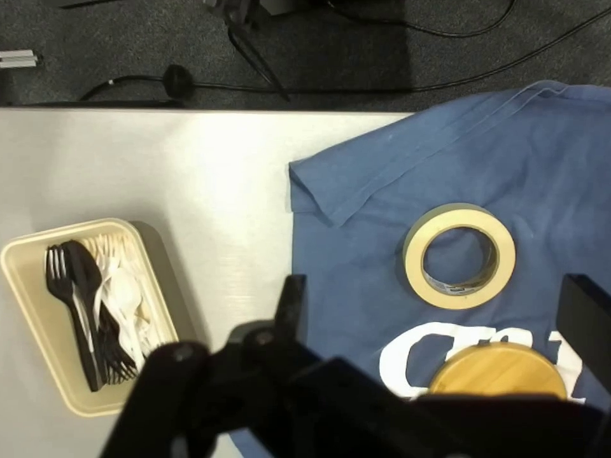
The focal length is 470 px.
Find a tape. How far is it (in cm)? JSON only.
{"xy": [458, 296], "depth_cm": 50.1}
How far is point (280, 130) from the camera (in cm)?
48.0
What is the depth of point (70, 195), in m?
0.51
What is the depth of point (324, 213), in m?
0.48
